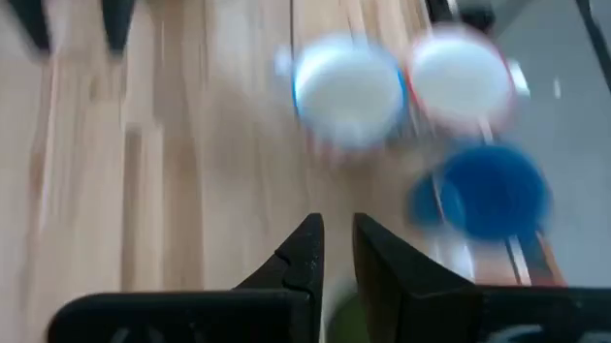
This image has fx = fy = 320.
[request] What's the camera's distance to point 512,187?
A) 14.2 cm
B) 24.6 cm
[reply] B)
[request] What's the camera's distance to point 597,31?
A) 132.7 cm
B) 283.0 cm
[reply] A)
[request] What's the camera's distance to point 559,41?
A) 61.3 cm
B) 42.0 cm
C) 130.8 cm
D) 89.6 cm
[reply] C)
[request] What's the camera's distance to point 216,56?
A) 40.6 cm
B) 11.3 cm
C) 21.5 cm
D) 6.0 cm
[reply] A)
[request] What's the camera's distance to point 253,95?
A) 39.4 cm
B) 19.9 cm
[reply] A)
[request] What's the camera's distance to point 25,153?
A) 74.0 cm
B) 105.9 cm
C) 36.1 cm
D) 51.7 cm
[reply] C)
